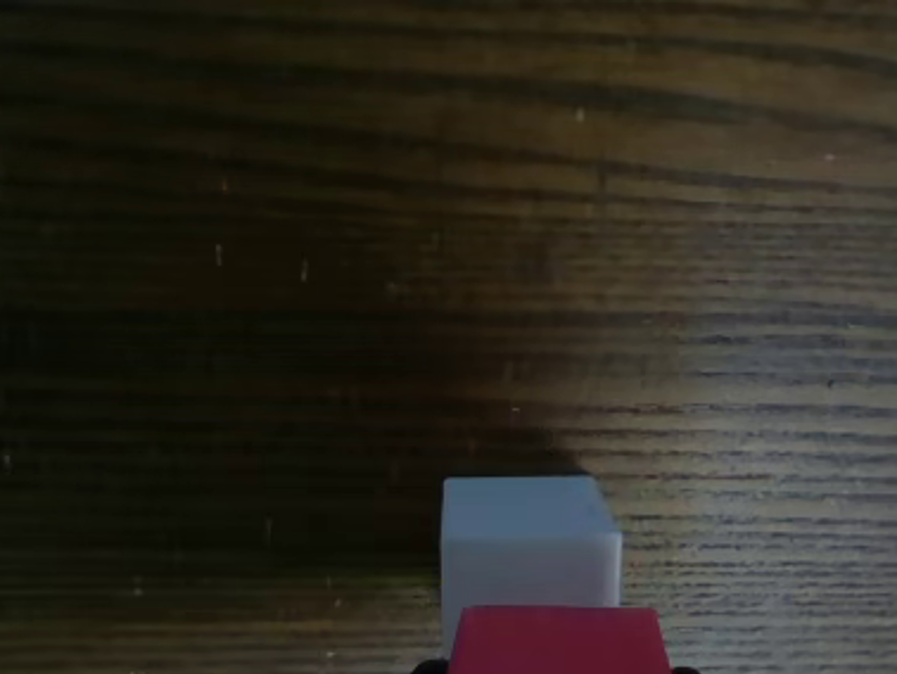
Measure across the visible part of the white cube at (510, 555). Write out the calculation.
Physical span ≈ 2.6 cm
Edges: (440, 557), (620, 554)
Span in the image = √((620 - 440)² + (557 - 554)²) = 180 px
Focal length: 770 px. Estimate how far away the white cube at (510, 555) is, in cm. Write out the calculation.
Depth = focal length × physical span / span in the image = 770 × 2.6 / 180 = 11.1 cm
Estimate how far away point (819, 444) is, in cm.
13.8
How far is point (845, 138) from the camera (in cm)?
12.6
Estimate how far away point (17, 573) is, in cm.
12.7
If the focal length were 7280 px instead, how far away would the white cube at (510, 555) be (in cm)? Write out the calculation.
Depth = focal length × physical span / span in the image = 7280 × 2.6 / 180 = 105.2 cm
